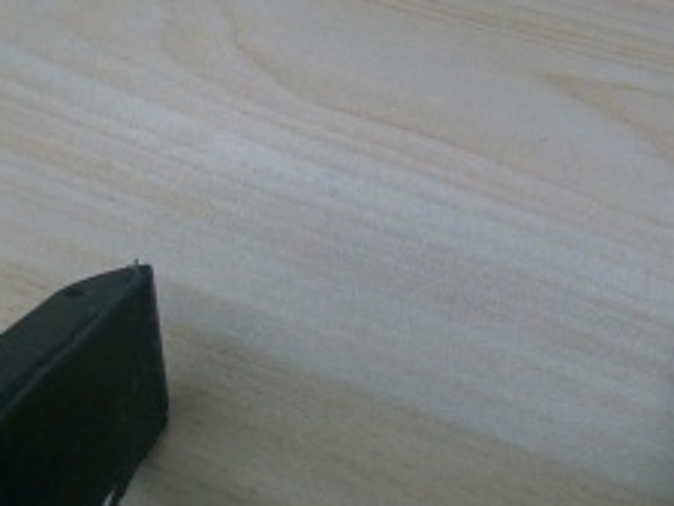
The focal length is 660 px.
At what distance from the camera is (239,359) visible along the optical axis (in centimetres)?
10.5

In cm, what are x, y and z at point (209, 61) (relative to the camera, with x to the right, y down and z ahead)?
(-2.5, -3.9, 13.4)

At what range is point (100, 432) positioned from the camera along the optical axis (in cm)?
7.2

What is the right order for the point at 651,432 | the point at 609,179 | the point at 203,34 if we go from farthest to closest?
the point at 203,34 > the point at 609,179 > the point at 651,432

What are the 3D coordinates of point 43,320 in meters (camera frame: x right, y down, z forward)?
(-0.030, 0.007, 0.070)

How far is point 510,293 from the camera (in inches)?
4.18

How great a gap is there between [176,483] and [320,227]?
4.7 cm

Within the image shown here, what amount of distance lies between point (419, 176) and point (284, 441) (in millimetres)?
52

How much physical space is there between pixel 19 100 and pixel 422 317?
90 mm

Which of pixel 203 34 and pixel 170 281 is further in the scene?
pixel 203 34

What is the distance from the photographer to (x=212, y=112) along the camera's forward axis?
0.129 metres

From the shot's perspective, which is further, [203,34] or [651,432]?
[203,34]

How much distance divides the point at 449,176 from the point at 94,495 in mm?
76

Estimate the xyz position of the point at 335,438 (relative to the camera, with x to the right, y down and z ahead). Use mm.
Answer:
(0, 28, 98)

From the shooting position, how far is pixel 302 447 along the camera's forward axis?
9.8 centimetres

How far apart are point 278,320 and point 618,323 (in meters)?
0.055

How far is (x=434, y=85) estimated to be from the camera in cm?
12.7

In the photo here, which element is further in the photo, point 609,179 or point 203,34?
point 203,34

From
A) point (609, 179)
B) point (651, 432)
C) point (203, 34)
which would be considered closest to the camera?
point (651, 432)

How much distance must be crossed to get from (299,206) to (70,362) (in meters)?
0.058

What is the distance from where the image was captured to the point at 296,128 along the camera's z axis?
0.125 metres

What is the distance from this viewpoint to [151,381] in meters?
0.085

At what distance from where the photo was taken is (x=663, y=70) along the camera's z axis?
0.409 ft
